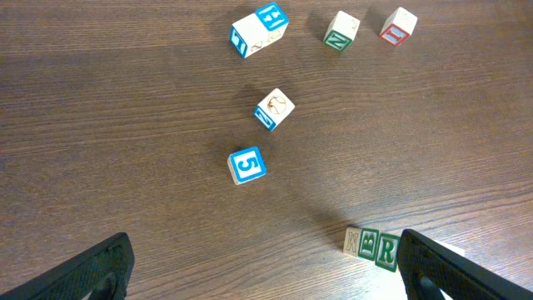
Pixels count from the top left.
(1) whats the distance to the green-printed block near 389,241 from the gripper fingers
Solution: 19.0 cm
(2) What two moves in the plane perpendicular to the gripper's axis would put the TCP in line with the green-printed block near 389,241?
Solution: 11.1 cm to the right / 10.8 cm down
